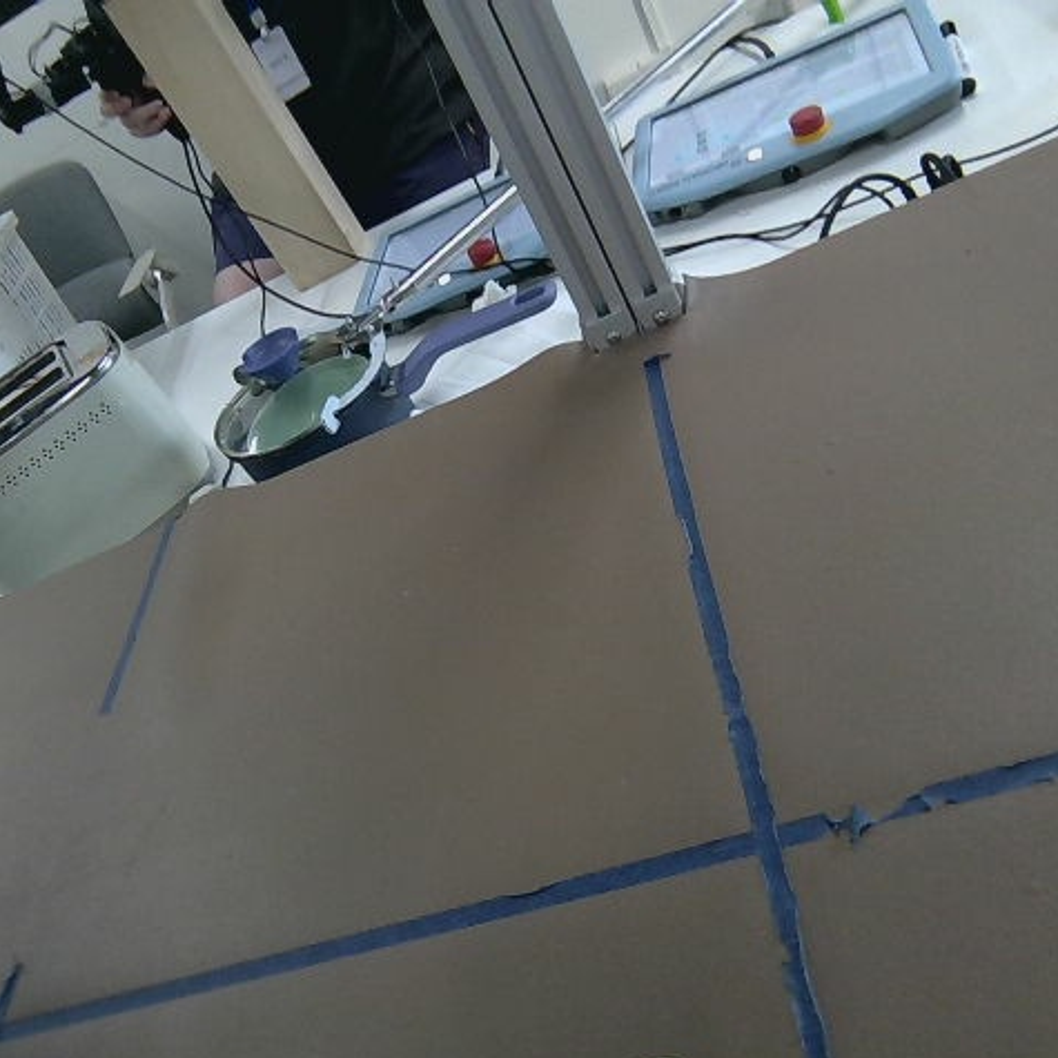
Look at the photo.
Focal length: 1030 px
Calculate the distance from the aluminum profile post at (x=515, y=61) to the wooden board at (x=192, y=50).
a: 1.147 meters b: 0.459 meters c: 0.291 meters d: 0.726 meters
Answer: d
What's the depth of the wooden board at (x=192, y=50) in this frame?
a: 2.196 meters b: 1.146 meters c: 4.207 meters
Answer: b
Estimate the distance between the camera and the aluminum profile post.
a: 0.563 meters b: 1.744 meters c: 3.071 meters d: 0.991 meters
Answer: a
